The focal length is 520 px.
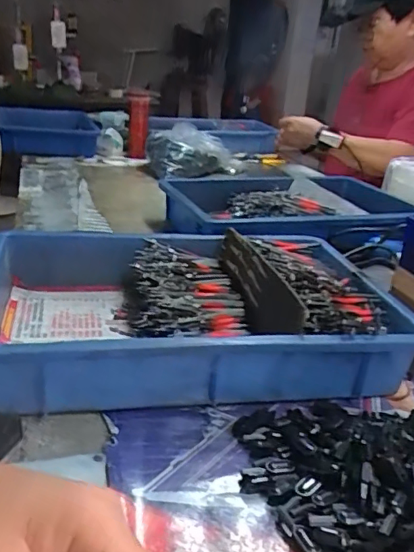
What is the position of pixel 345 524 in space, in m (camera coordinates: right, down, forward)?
(0.095, 0.170, 0.348)

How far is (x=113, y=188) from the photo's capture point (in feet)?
4.29

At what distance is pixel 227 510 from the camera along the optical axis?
372mm

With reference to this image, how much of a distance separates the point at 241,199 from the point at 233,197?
18 millimetres

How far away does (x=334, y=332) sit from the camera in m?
0.47

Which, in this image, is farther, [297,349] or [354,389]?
[354,389]

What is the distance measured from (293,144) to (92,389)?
1.18 metres

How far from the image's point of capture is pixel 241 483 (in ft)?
1.30

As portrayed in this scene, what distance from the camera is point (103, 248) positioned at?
2.281 feet

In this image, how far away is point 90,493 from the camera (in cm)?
20.1

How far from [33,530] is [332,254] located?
1.899ft

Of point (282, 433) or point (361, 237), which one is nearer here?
point (282, 433)

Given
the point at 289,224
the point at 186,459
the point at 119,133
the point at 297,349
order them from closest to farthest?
the point at 186,459 < the point at 297,349 < the point at 289,224 < the point at 119,133

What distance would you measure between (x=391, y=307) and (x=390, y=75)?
1.01 metres

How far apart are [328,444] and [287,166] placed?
3.823 ft

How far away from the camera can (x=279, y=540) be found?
1.152 ft

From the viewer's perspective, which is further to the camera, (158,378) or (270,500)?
(158,378)

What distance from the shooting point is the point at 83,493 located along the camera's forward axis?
199mm

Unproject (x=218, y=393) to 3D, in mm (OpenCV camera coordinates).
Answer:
(11, 112, 486)

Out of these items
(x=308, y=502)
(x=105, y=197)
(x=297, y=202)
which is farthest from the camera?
(x=105, y=197)

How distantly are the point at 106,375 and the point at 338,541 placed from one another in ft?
0.72

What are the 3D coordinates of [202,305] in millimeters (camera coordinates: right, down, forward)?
(-5, 32, 552)

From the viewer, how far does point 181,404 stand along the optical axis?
1.565ft
